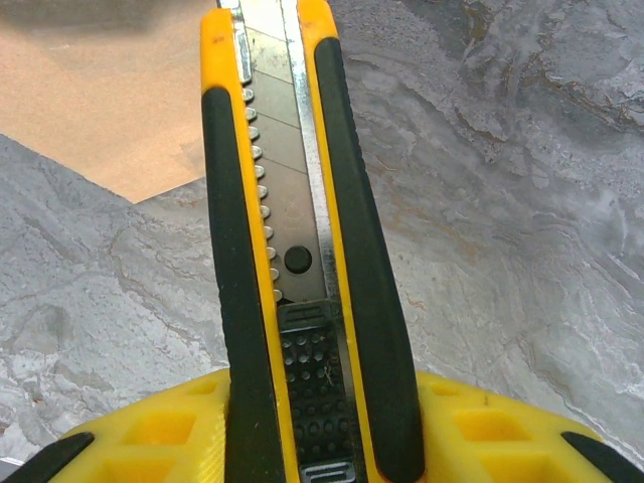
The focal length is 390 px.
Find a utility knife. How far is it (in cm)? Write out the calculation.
Location: (303, 253)
Edges: (213, 248), (383, 236)
Apparent span = √((383 − 213)² + (248 − 236)²) = 170 px
Physical span ≈ 3.3 cm
Depth = focal length × physical span / apparent span = 390 × 3.3 / 170 = 7.6 cm
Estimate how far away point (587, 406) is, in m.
0.235
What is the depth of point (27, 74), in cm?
11.8
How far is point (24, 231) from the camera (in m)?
0.241
